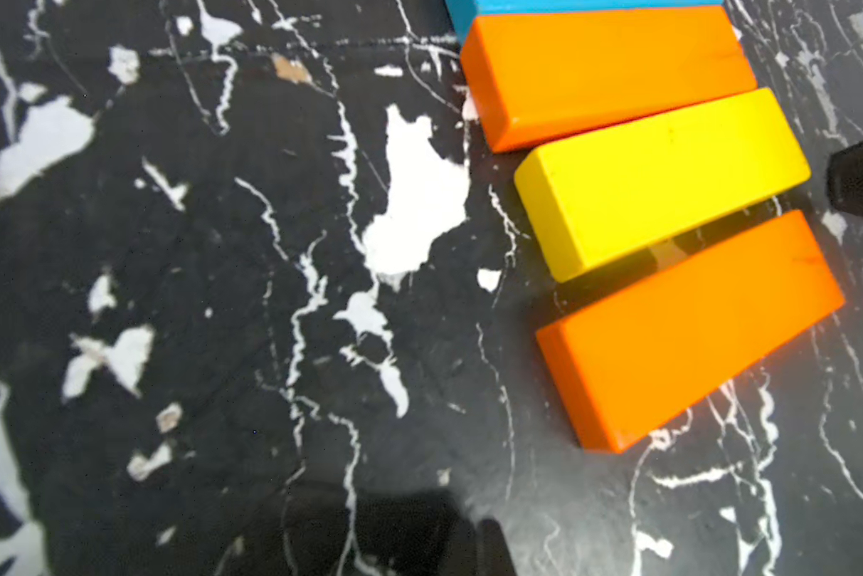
How much jaw opening does the yellow bar at (623, 186) require? Don't use digits. Three centimetres
